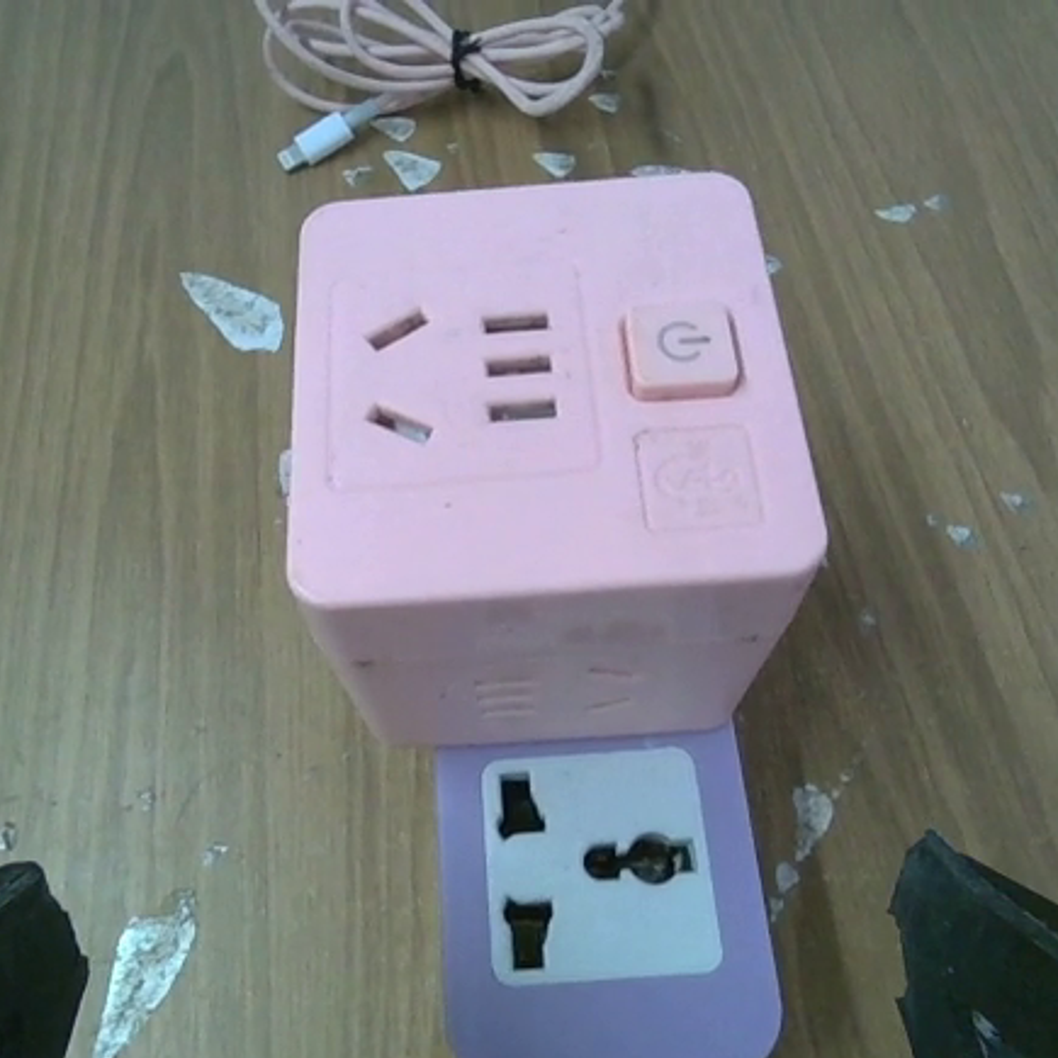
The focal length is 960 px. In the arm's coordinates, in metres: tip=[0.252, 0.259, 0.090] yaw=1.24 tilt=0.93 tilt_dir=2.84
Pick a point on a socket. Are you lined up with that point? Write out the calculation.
Socket: pixel (555, 998)
Where the gripper would land if lowered straight down: (501, 962)
Gap right in the image ≈ 0.008 m
Gap up in the image ≈ -0.005 m
Image right, in the arm's axes = (cos(yaw), sin(yaw)) = (cos(1.24), sin(1.24)) = (0.325, 0.946)
Image up, in the arm's axes = (-sin(yaw), cos(yaw)) = (-0.946, 0.325)
Move = gap right × image right + gap up × image up = 0.008 × (0.325, 0.946) + (-0.005) × (-0.946, 0.325) = (0.007, 0.006) m
Goal = tip + move = (0.252, 0.259) + (0.007, 0.006) = (0.259, 0.265) m
Length of the move = √(0.007² + 0.006²) = 0.009 m
Lined up (within 0.02 m)? 0.009 < 0.02, so yes
